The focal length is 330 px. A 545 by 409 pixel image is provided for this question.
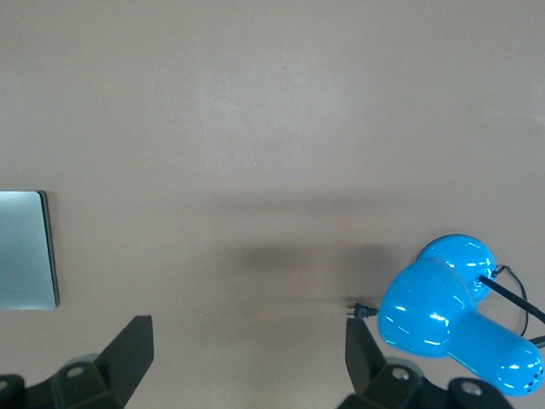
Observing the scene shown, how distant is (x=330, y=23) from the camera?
505 millimetres

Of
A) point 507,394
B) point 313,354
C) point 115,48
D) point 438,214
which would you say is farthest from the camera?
point 313,354

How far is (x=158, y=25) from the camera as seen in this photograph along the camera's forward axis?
1.662 feet

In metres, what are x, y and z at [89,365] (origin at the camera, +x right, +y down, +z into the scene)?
(-0.061, 0.053, 0.108)

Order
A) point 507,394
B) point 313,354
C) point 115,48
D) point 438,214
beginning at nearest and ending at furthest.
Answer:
point 507,394
point 115,48
point 438,214
point 313,354

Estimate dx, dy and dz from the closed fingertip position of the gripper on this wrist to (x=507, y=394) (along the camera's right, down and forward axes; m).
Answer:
(0.212, 0.104, 0.120)

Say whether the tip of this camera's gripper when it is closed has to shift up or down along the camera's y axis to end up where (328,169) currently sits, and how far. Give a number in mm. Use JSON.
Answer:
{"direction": "up", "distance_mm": 120}

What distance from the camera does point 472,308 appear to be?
32.6 centimetres

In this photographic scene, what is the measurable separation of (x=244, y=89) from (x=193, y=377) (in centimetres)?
52.3

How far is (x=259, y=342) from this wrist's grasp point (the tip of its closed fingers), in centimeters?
47.7

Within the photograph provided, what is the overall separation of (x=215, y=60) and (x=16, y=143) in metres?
0.357

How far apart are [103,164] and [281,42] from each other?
1.151ft

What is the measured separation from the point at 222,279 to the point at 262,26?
41.8cm

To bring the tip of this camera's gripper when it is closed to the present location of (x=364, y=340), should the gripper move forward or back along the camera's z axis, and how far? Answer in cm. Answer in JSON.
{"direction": "back", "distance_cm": 3.8}

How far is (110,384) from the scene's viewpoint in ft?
0.371

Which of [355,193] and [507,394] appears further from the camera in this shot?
[355,193]

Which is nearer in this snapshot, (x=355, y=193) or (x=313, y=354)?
(x=355, y=193)

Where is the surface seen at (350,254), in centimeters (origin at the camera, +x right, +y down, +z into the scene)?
(13.1, 8.4, 57.1)

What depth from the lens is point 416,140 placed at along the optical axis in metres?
0.536

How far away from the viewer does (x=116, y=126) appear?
534 millimetres

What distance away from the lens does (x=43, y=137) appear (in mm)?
537

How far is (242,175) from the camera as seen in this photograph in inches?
21.54

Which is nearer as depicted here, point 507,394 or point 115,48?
point 507,394

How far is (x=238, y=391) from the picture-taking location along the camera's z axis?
618 millimetres

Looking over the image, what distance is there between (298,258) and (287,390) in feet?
0.858

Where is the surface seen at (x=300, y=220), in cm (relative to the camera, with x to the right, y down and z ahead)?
(4.3, 2.4, 56.0)

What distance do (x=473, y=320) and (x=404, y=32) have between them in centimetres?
42.5
